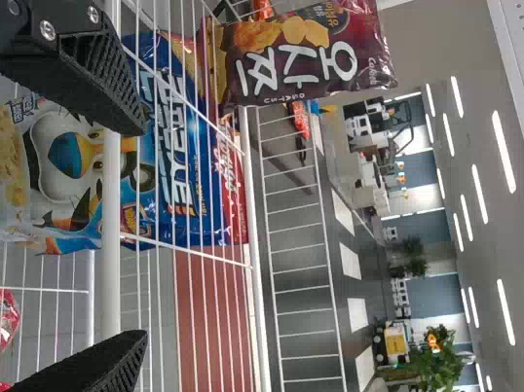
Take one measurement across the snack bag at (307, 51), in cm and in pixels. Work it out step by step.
True span ≈ 22.5 cm
Edges: (212, 64), (384, 41)
Apparent span = √((384 − 212)² + (64 − 41)²) = 174 px
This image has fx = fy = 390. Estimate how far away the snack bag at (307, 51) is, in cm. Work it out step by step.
Distance = focal length × true span ÷ apparent span = 390 × 22.5 ÷ 174 = 50.4 cm
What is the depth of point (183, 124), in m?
0.461
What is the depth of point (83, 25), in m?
0.110
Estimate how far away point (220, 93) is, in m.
0.477
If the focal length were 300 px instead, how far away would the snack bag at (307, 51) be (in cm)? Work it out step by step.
Distance = focal length × true span ÷ apparent span = 300 × 22.5 ÷ 174 = 38.8 cm
